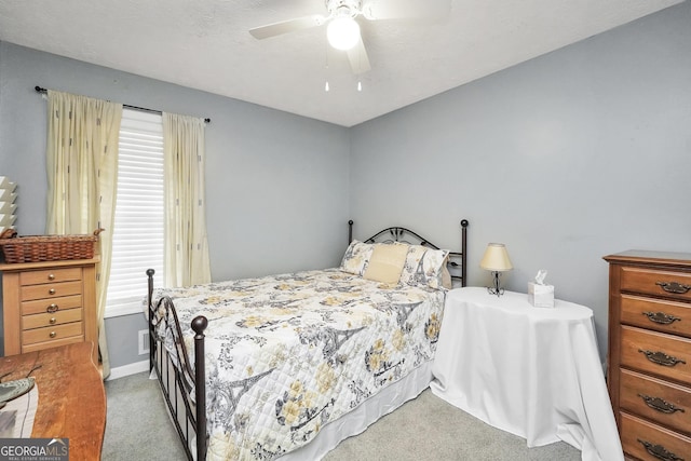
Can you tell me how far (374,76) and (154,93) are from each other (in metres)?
2.07

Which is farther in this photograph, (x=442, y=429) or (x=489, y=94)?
(x=489, y=94)

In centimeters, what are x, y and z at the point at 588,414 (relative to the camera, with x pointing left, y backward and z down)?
(-139, -174, 105)

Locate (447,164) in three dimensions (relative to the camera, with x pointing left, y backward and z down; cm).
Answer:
(-105, -314, -68)

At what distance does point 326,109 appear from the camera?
3.63 metres

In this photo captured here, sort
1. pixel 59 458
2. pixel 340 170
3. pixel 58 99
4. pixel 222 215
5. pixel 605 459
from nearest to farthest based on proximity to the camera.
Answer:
pixel 59 458 → pixel 605 459 → pixel 58 99 → pixel 222 215 → pixel 340 170

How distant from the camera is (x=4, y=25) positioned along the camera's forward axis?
6.82ft

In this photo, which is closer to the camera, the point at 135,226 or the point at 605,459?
the point at 605,459

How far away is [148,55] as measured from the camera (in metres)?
2.45

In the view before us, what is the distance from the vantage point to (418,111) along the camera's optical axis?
3.40m

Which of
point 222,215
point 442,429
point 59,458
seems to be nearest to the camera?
point 59,458

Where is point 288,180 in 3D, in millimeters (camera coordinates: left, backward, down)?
(702, -3771, -615)

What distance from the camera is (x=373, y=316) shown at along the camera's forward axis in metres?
2.12

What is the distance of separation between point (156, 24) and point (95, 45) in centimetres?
67

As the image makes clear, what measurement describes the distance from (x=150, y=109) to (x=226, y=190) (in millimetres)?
987

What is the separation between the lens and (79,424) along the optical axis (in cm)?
82

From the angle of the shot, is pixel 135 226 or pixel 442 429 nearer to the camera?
pixel 442 429

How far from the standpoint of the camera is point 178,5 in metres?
1.87

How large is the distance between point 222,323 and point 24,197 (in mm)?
2027

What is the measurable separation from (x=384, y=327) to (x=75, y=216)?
8.68 feet

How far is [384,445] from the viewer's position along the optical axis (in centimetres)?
190

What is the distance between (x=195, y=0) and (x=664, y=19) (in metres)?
2.92

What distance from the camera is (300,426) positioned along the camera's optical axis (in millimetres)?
1664
